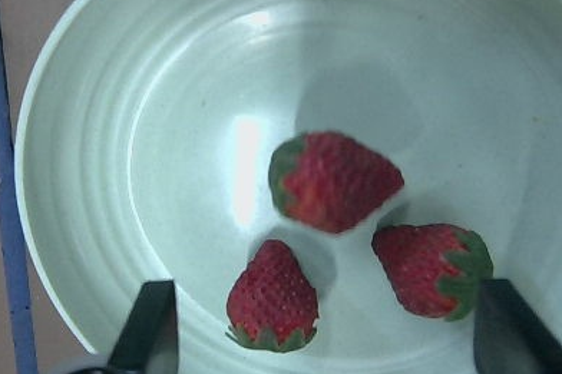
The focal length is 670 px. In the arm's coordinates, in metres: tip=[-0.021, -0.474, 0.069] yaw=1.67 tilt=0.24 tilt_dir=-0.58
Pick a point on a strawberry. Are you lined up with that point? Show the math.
Strawberry: at (329, 179)
Where the gripper would land: (343, 217)
Error right in the picture ~ -0.005 m
Error up in the picture ~ 0.012 m
Picture right, in the arm's axes = (cos(yaw), sin(yaw)) = (cos(1.67), sin(1.67)) = (-0.099, 0.995)
Picture up, in the arm's axes = (-sin(yaw), cos(yaw)) = (-0.995, -0.099)
Move = error right * picture right + error up * picture up = -0.005 * (-0.099, 0.995) + 0.012 * (-0.995, -0.099) = (-0.011, -0.006) m
Target = tip + move = (-0.021, -0.474) + (-0.011, -0.006) = (-0.032, -0.480) m
Distance to move = sqrt((-0.011)**2 + (-0.006)**2) = 0.013 m
Lined up (within 0.02 m)? 0.013 < 0.02, so yes
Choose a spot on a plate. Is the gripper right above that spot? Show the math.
Plate: at (268, 20)
Where the gripper would land: (343, 217)
Error right in the picture ~ -0.026 m
Error up in the picture ~ 0.055 m
Picture right, in the arm's axes = (cos(yaw), sin(yaw)) = (cos(1.67), sin(1.67)) = (-0.099, 0.995)
Picture up, in the arm's axes = (-sin(yaw), cos(yaw)) = (-0.995, -0.099)
Move = error right * picture right + error up * picture up = -0.026 * (-0.099, 0.995) + 0.055 * (-0.995, -0.099) = (-0.052, -0.031) m
Target = tip + move = (-0.021, -0.474) + (-0.052, -0.031) = (-0.073, -0.505) m
Distance to move = sqrt((-0.052)**2 + (-0.031)**2) = 0.061 m
Lined up (within 0.02 m)? 0.061 >= 0.02, so no
